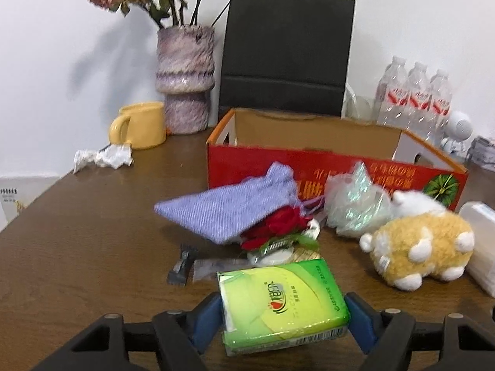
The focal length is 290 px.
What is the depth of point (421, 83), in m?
0.59
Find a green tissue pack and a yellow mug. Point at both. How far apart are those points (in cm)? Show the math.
Green tissue pack: at (291, 304), depth ≈ 14.1 cm
Yellow mug: at (141, 127), depth ≈ 47.2 cm
Difference across the image ≈ 35.2 cm
Depth difference = 47.2 - 14.1 = 33.1 cm
Total distance = √(difference across the image² + depth difference²) = √(35.2² + 33.1²) = 48.3 cm
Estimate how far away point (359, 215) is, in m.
0.27
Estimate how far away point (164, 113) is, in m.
0.51
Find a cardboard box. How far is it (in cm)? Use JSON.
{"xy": [388, 160], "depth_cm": 30.9}
